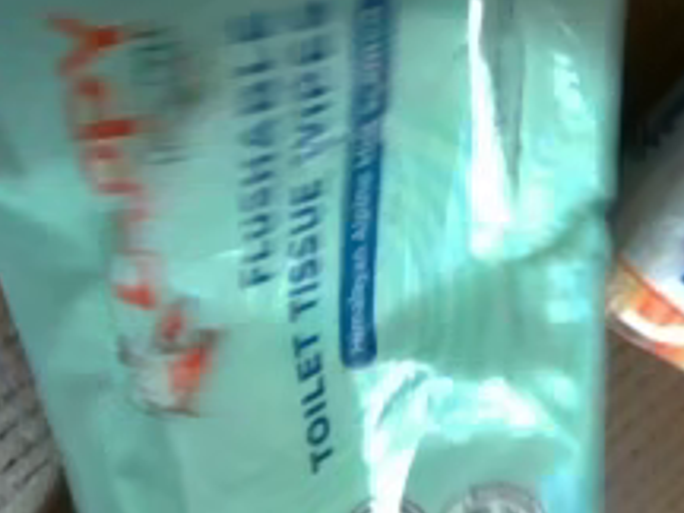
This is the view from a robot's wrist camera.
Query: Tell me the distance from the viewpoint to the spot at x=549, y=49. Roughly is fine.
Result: The depth of the spot at x=549, y=49 is 11 centimeters.
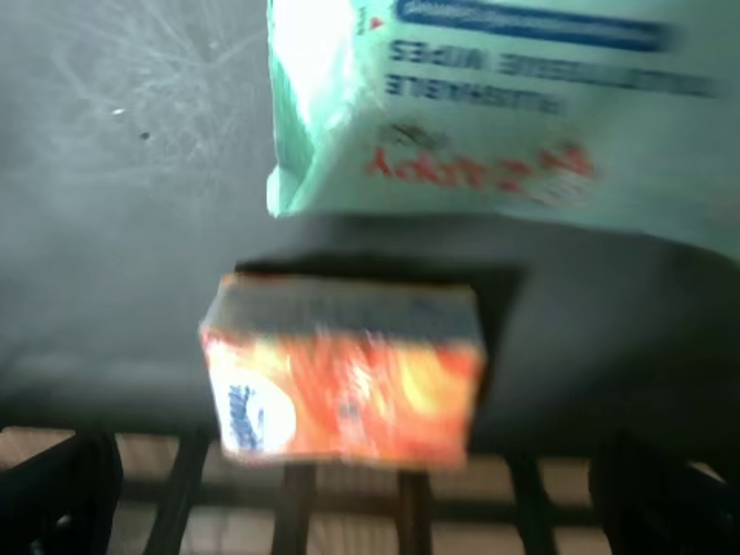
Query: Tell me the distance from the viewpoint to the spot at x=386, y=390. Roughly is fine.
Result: The depth of the spot at x=386, y=390 is 13 centimeters.
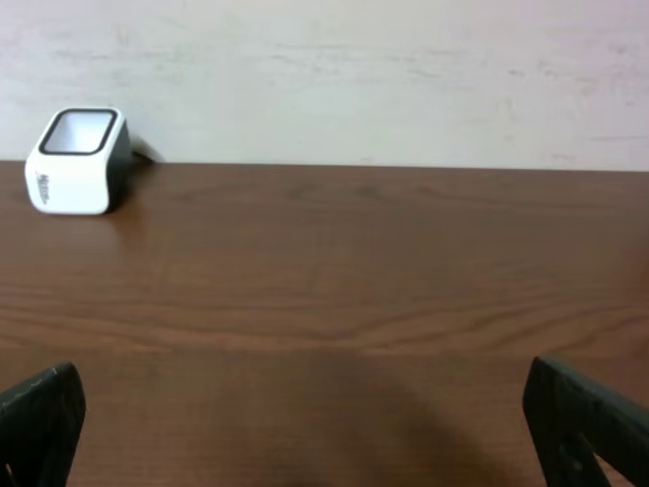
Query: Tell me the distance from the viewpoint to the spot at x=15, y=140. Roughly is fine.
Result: The depth of the spot at x=15, y=140 is 57 centimeters.
